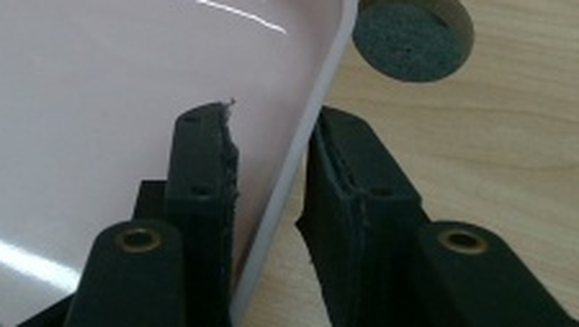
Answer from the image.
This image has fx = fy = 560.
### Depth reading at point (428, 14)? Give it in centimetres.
about 24.1 cm

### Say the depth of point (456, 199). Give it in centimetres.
about 21.1 cm

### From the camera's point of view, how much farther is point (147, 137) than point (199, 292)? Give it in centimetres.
about 7.9 cm

